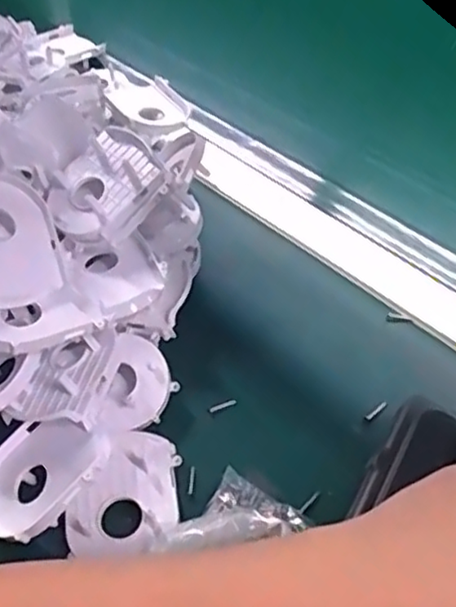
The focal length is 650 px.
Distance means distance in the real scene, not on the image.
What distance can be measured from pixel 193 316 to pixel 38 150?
0.506ft

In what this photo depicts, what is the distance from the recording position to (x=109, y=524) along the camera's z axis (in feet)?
1.230

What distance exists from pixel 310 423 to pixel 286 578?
0.150 m

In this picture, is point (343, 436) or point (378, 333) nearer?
point (343, 436)

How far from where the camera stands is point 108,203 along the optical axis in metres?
0.427

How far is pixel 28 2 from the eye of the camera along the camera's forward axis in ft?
4.154

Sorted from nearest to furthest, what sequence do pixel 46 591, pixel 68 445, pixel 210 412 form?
1. pixel 46 591
2. pixel 68 445
3. pixel 210 412

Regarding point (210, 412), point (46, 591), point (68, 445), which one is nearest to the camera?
point (46, 591)

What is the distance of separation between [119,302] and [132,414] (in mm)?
71

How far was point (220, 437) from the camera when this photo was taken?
1.365ft

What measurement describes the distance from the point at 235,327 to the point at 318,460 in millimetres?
105

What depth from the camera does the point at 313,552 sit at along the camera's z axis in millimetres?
285

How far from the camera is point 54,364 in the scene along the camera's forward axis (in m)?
0.404

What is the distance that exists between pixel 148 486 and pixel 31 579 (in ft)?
0.366

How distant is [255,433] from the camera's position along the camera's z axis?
0.419m

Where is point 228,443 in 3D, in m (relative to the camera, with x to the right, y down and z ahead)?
(0.000, 0.088, 0.415)

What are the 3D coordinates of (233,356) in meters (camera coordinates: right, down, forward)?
(0.003, 0.035, 0.445)

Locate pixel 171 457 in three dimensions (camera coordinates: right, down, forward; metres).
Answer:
(-0.035, 0.094, 0.401)

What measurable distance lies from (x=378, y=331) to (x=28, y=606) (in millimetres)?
286

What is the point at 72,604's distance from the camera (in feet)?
0.894

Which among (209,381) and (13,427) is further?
(209,381)

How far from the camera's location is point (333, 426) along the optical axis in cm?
41.7

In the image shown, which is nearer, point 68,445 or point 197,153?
point 68,445
